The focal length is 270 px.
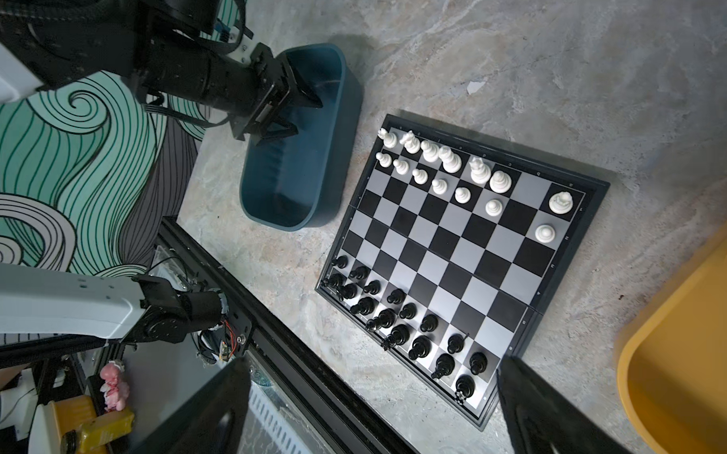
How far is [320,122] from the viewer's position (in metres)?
0.436

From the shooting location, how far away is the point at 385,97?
0.379 meters

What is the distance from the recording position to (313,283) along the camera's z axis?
41.7cm

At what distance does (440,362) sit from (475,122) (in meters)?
0.256

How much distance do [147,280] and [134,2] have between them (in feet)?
1.108

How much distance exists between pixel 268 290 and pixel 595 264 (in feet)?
1.451

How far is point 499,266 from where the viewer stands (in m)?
0.267

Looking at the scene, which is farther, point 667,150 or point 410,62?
point 410,62

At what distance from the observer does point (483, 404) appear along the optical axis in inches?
10.45

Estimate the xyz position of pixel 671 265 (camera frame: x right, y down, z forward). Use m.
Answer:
(0.261, 0.031, 0.217)

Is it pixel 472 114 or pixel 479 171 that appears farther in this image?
pixel 472 114

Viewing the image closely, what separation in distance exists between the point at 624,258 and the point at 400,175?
0.230 metres

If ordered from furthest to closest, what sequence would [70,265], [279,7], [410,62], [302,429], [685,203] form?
[70,265]
[279,7]
[302,429]
[410,62]
[685,203]

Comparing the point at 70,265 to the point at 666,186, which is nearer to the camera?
the point at 666,186

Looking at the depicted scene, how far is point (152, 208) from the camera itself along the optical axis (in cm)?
65.6

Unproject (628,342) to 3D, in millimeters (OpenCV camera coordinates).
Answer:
(183, 75, 180)

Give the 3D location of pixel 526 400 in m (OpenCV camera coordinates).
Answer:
(0.046, 0.046, 0.075)

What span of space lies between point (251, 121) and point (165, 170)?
0.445 metres

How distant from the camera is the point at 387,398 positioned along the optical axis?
1.116 feet

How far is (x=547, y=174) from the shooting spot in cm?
25.2

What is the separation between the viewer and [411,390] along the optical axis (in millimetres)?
325

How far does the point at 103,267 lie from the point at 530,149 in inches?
33.74

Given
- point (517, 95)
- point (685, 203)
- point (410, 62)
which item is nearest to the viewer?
point (685, 203)
